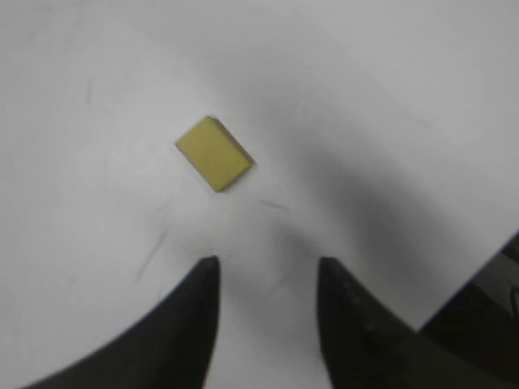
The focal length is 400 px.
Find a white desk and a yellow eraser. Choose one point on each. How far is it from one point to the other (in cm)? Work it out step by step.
White desk: pixel (389, 97), depth ≈ 19.5 cm
Yellow eraser: pixel (215, 153), depth ≈ 18.5 cm
Gap in the image plane ≈ 8.8 cm
Depth gap = 19.5 − 18.5 = 1.0 cm
Total distance = √(gap in the image plane² + depth gap²) = √(8.8² + 1.0²) = 8.9 cm
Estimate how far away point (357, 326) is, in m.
0.08
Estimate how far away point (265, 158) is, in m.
0.20
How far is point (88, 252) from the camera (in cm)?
19.8
